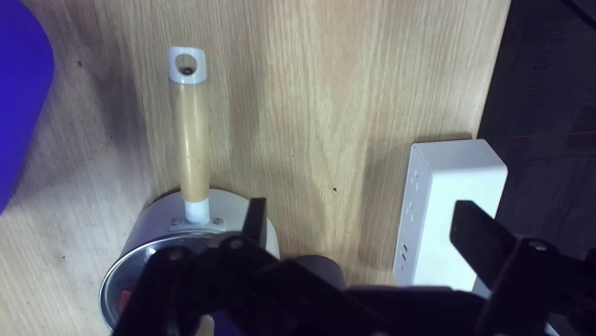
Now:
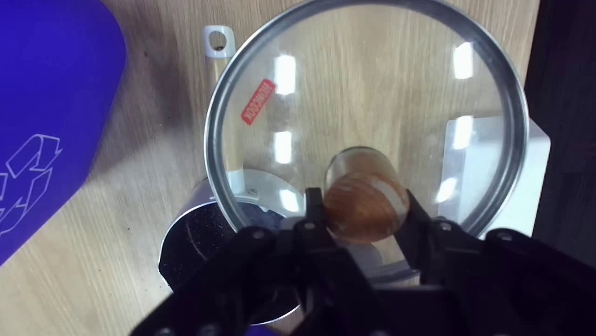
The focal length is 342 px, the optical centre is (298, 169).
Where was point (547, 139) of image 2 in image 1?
[504, 167]
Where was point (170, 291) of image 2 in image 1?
[115, 321]
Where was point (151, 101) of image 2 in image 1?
[88, 118]
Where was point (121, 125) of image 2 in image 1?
[50, 144]
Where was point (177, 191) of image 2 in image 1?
[123, 215]
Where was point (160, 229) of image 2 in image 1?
[102, 255]
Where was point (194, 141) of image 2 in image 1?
[143, 161]
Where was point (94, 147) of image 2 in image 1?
[16, 171]
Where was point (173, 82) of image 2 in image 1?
[116, 97]
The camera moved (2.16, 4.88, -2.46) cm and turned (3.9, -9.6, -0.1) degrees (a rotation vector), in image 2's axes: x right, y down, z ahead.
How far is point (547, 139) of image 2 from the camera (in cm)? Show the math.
Same point in image 1: (504, 167)
Lens distortion: small
With the camera's turn undone = (504, 167) rotated by (-3.9, 9.6, 0.1) degrees = (592, 192)
Parallax in y = 192 - 139 = 53 px
Pixels from centre = 192 - 169 = 23 px
Depth = (focal length * move down - pixels from centre * move ahead) / parallax = (342 * 4.88 - 23 * (-2.46)) / 53 = (1668.96 - (-56.58)) / 53 = 1725.54 / 53 = 32.6 cm
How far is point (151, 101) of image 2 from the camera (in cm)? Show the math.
Same point in image 1: (88, 118)
Lens distortion: small
With the camera's turn undone = (88, 118) rotated by (-3.9, 9.6, 0.1) degrees = (161, 145)
Parallax in y = 145 - 101 = 44 px
Pixels from centre = 145 - 169 = -24 px
Depth = (focal length * move down - pixels from centre * move ahead) / parallax = (342 * 4.88 - (-24) * (-2.46)) / 44 = (1668.96 - 59.04) / 44 = 1609.92 / 44 = 36.6 cm
